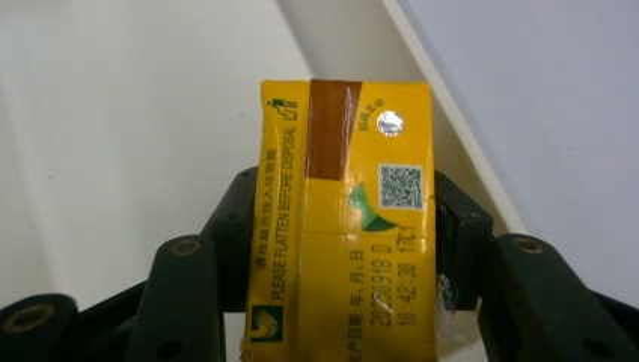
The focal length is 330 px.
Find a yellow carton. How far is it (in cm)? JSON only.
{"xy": [339, 305], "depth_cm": 6.8}
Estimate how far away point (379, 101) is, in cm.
7.7
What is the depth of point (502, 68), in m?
0.199
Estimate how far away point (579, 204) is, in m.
0.179
